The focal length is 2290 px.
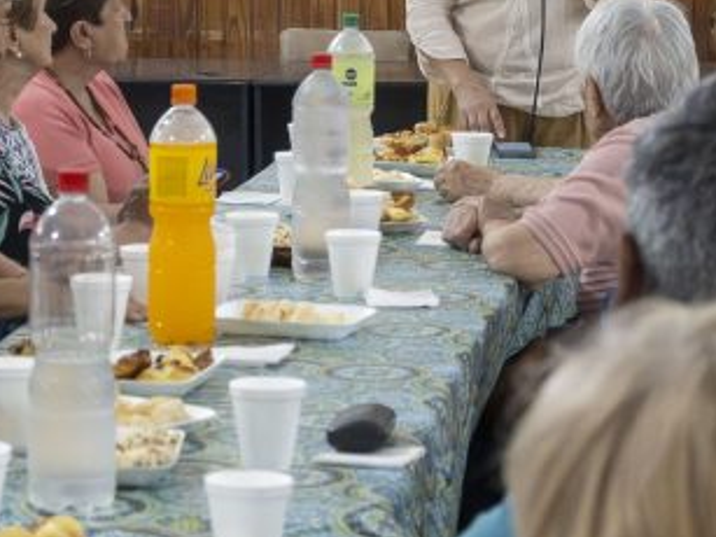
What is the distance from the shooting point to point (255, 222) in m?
3.73

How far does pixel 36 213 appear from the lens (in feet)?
13.4

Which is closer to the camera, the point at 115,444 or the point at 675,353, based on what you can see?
the point at 675,353

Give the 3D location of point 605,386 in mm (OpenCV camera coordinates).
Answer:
(120, 57, 1118)

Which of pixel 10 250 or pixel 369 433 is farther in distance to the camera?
pixel 10 250

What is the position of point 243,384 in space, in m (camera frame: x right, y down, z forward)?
(-0.12, 0.12, 2.38)

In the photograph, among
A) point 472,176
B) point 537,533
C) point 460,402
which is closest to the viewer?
point 537,533

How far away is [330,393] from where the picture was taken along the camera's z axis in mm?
2850

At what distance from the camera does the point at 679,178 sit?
1995mm

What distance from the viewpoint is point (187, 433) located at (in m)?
2.61

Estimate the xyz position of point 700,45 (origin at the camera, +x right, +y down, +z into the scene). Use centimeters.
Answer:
(138, -89, 915)

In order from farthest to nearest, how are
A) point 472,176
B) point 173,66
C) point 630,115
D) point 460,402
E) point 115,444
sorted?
point 173,66 > point 472,176 > point 630,115 > point 460,402 > point 115,444

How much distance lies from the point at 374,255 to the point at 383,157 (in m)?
1.86

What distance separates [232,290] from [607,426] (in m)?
2.55

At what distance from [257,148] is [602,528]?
679 centimetres

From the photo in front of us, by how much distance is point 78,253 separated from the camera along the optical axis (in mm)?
2576

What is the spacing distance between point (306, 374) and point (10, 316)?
0.91 meters

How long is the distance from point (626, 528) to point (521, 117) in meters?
4.73

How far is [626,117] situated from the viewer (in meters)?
3.68

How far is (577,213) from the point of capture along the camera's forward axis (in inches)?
144

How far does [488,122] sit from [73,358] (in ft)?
11.0

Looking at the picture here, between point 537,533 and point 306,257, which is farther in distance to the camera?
point 306,257

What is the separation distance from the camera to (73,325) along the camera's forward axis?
247 cm
